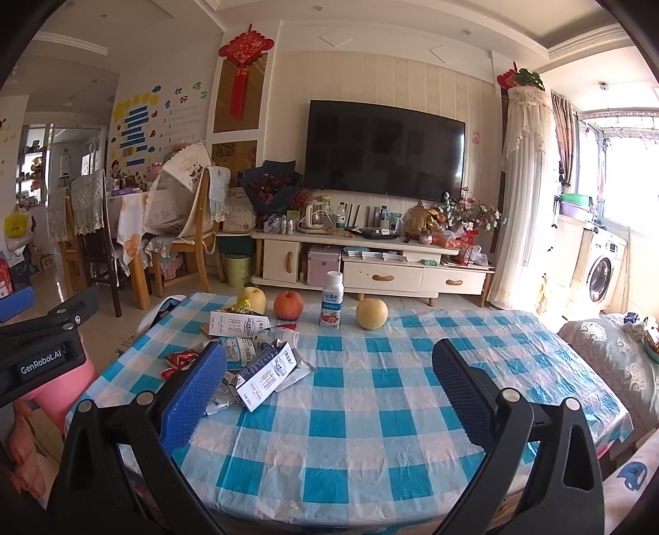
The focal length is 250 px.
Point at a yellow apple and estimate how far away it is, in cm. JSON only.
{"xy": [371, 312], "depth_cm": 60.5}
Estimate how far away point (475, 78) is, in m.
1.44
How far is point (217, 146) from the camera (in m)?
1.76
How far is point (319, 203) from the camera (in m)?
1.73
